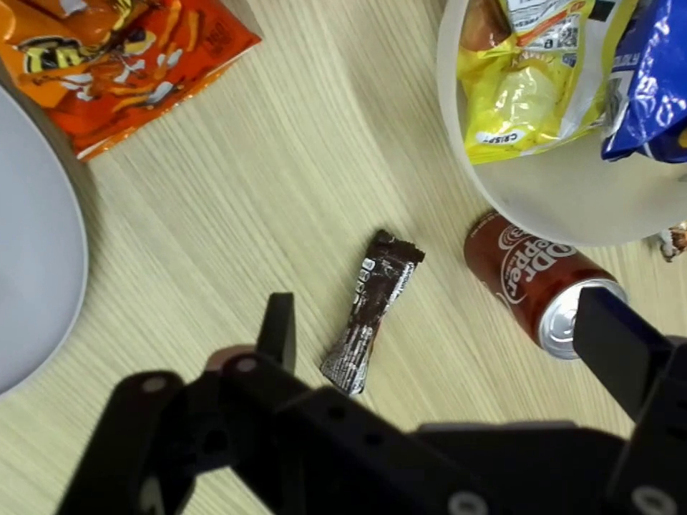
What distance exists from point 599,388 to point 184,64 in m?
0.431

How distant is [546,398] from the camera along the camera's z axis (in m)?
0.466

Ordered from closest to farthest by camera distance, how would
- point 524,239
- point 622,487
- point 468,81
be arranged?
1. point 622,487
2. point 468,81
3. point 524,239

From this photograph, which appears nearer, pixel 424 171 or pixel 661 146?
pixel 661 146

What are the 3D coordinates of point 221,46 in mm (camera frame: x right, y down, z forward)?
(-62, -107, 265)

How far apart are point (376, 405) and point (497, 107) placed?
25.8 cm

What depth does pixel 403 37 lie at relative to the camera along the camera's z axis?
302 millimetres

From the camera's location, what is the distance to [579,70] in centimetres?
27.5

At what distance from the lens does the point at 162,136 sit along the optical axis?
0.302 metres

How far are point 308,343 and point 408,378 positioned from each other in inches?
3.61

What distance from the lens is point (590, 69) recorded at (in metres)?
0.272

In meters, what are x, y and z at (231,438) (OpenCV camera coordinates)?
(-0.025, 0.040, 0.115)

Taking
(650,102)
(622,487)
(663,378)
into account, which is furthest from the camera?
(650,102)

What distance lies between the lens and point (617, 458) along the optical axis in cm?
8.8

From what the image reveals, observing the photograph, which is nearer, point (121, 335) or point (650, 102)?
point (650, 102)

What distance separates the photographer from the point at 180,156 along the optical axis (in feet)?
1.013

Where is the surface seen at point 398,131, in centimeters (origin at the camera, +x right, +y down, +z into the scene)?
(3.4, -7.8, 32.6)

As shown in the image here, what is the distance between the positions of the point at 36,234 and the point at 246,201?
12.5 centimetres

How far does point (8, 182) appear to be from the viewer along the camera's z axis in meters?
0.294

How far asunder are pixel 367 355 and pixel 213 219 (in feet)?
0.481

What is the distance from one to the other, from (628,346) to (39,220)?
1.009 feet

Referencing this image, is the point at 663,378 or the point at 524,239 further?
the point at 524,239

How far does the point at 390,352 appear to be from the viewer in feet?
1.336
